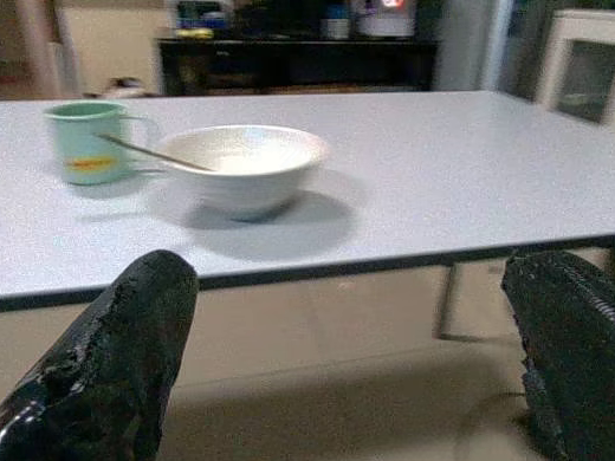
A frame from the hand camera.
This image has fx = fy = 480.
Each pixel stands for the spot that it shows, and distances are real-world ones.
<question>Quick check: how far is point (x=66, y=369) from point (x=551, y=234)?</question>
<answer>44.7 centimetres</answer>
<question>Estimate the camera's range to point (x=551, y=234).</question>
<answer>43.2 centimetres</answer>
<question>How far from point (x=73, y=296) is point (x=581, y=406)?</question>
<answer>34.6 centimetres</answer>
